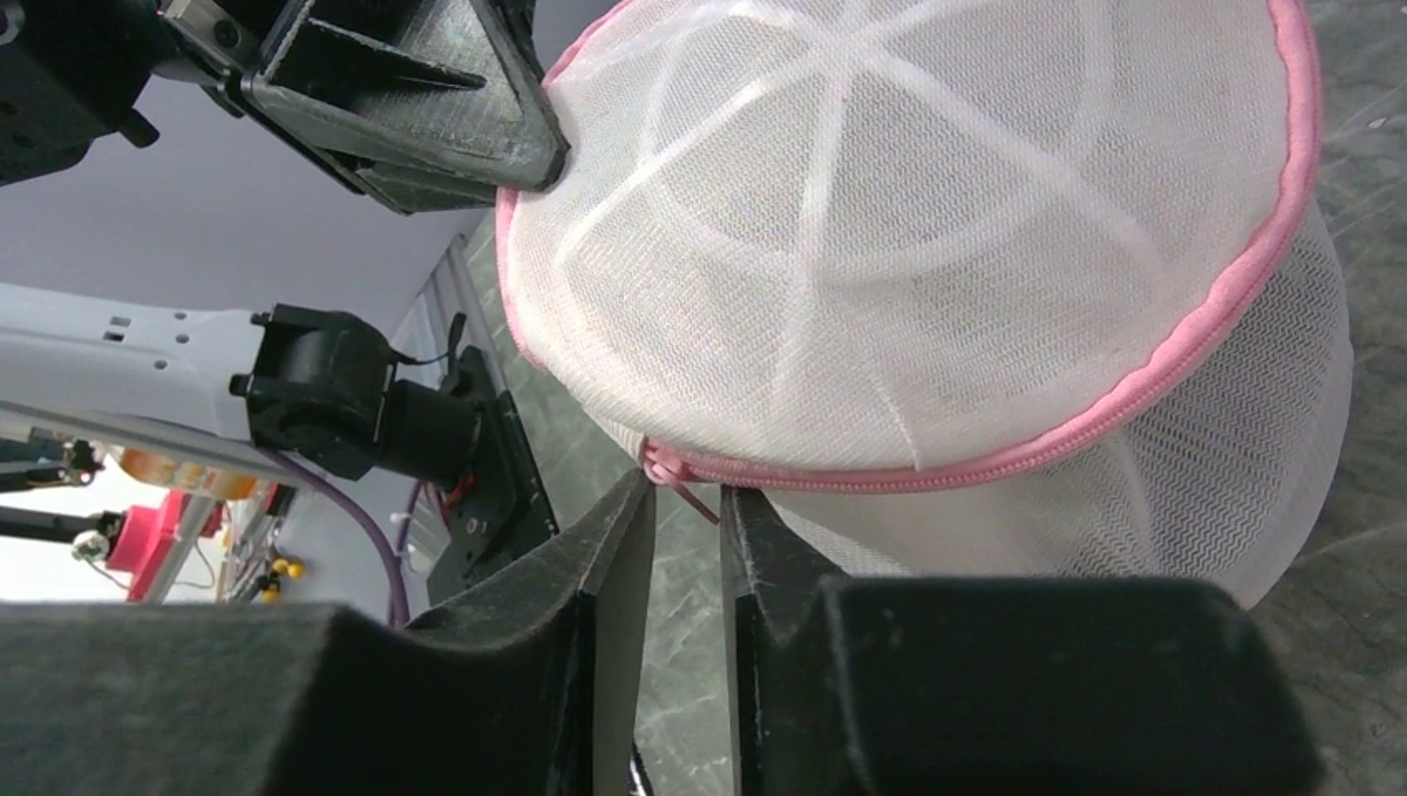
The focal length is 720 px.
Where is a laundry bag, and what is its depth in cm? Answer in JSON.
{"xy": [921, 277], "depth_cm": 12.0}
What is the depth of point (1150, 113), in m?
0.12
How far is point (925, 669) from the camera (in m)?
0.03
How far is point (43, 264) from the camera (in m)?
0.59
